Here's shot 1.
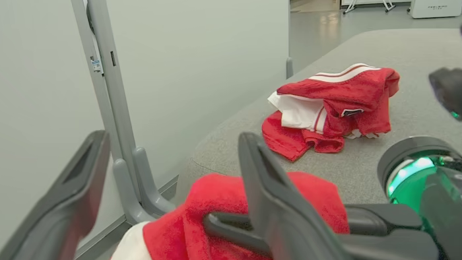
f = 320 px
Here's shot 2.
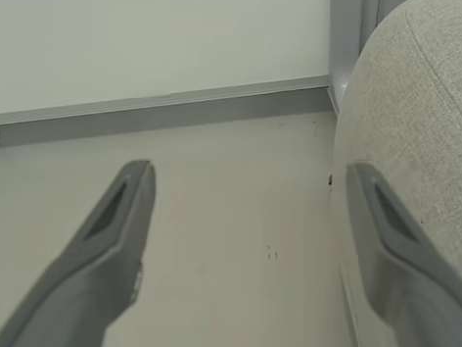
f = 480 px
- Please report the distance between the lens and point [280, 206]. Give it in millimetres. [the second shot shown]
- approx. 604 mm
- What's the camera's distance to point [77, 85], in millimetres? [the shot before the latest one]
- approx. 620 mm
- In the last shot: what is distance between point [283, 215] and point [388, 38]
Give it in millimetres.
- approx. 319 mm
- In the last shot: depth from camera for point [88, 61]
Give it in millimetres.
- approx. 639 mm
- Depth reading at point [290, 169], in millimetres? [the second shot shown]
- approx. 646 mm
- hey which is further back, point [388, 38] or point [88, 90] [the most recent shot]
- point [88, 90]
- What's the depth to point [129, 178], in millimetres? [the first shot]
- approx. 768 mm
